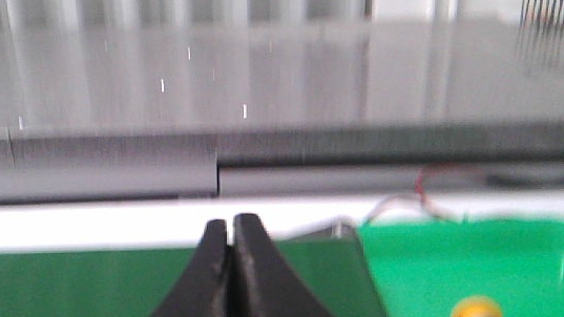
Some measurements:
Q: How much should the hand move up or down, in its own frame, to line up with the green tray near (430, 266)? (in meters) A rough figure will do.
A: The gripper should go 0.23 m down.
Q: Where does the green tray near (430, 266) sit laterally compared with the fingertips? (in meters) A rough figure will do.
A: Just about 0.19 m right.
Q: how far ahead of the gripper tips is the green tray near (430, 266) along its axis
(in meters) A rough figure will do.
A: 0.31 m forward.
